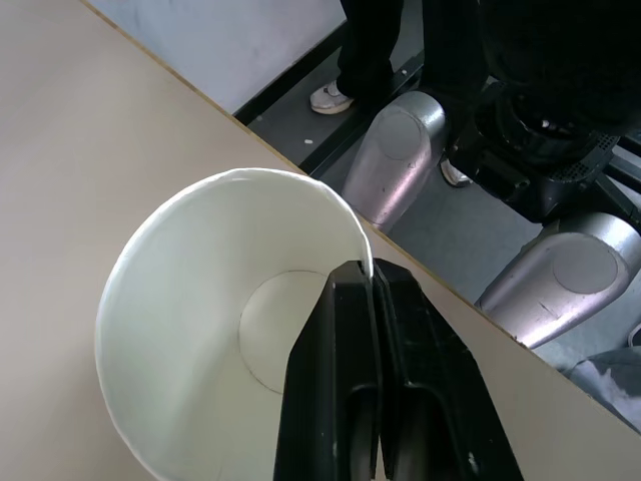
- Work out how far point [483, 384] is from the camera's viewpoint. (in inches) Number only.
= 2.4
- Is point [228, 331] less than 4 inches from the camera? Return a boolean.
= false
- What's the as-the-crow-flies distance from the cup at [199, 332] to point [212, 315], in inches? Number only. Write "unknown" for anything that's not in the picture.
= 0.3
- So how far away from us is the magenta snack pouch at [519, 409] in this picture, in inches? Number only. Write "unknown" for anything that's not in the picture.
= unknown
